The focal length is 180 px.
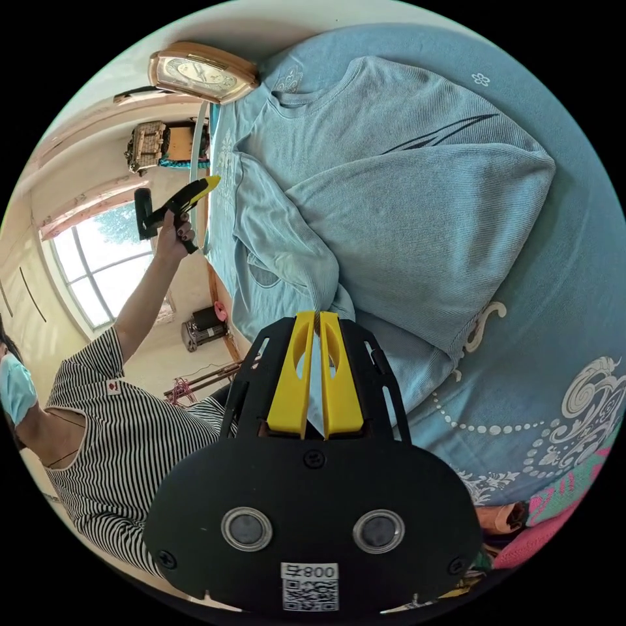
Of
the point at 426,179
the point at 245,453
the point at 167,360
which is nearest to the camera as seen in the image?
the point at 245,453

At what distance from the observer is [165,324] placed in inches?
174.36

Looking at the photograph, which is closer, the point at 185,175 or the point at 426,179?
the point at 426,179

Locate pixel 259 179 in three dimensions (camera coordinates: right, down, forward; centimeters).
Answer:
(-18.6, -45.7, 48.3)

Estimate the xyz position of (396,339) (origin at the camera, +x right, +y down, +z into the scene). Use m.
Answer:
(0.164, 0.043, 0.352)

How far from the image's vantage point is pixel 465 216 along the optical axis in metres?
0.170

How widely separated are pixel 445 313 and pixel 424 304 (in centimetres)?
3.9

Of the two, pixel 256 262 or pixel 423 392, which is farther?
pixel 256 262

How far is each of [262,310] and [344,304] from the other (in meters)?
0.562

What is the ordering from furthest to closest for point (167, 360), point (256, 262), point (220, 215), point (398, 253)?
1. point (167, 360)
2. point (220, 215)
3. point (256, 262)
4. point (398, 253)

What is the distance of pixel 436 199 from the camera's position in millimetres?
192

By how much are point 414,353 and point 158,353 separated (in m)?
6.686

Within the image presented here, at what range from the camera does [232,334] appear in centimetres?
504.0

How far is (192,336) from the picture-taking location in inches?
187.00

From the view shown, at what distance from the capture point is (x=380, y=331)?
1.224 feet

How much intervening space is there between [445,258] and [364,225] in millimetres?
149

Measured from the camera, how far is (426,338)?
0.936 feet

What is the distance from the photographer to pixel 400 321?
1.040 ft

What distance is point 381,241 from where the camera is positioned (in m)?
0.283

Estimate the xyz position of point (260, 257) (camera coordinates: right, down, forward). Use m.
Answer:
(-0.194, -0.212, 0.597)

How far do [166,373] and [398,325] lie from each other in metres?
6.142

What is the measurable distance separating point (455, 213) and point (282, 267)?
438 mm
